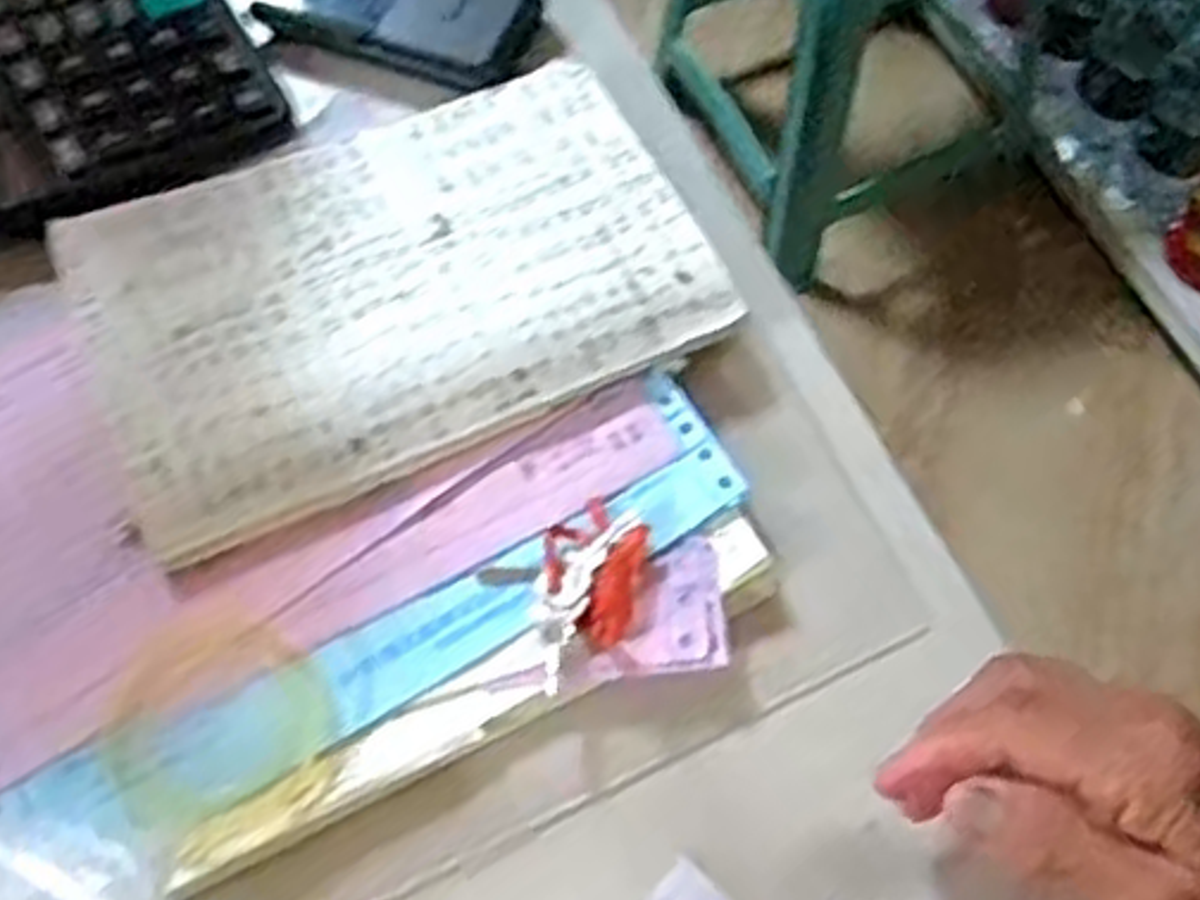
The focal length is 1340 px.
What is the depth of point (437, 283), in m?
0.454
